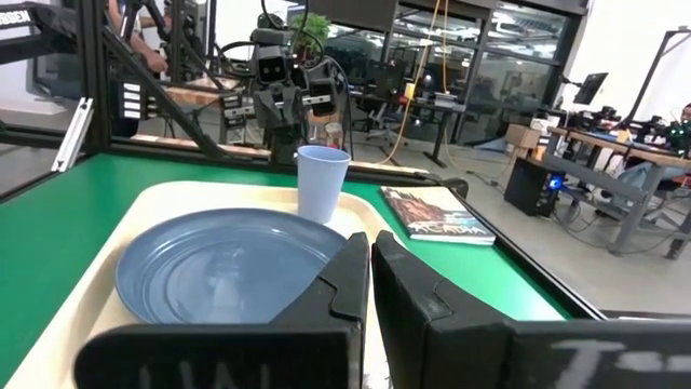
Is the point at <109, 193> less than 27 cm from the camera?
No
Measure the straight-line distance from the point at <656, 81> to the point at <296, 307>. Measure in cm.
My estimate is 531.5 cm.
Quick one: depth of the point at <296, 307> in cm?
Somewhere near 6.3 cm.
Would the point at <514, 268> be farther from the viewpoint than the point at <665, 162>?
No
